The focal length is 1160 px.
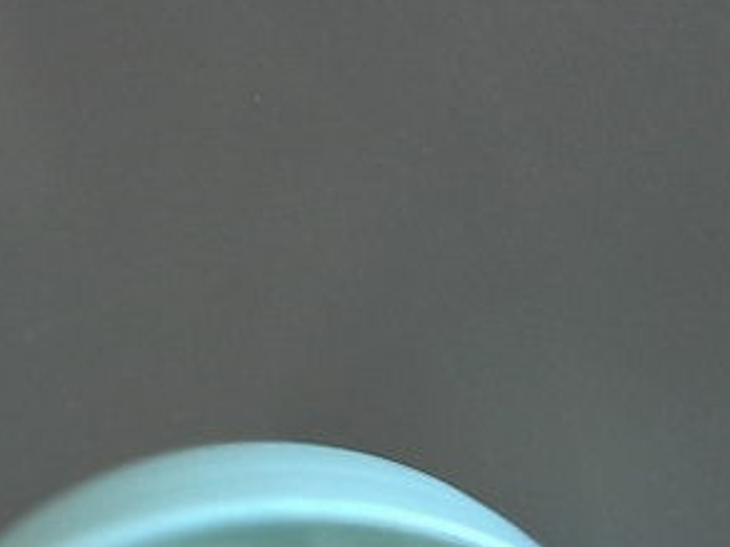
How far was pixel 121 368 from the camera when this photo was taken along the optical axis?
0.791 ft

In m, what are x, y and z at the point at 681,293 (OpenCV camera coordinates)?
(0.057, 0.004, 0.210)

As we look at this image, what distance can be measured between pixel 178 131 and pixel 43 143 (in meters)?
0.031

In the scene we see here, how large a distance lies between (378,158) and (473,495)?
6.8 cm

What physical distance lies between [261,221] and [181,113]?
0.089 feet

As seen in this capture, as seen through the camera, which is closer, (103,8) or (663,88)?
(663,88)

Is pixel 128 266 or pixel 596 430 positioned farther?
pixel 128 266

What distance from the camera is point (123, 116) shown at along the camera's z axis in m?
0.234

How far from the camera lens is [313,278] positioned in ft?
0.747

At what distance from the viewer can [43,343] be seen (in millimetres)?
245

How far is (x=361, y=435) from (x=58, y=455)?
68mm

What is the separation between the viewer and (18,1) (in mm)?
236

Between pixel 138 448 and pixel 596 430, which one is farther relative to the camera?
pixel 138 448

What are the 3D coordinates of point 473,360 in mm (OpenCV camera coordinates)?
(21, 17, 221)

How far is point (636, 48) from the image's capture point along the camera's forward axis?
20.6 cm

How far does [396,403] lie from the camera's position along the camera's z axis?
22.6 cm

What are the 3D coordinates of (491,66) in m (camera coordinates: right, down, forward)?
(0.023, -0.038, 0.213)

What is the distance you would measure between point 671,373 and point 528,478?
0.034 metres

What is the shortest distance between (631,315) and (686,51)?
0.049 meters

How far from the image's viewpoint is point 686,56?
0.204 metres

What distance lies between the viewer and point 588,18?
0.208 meters
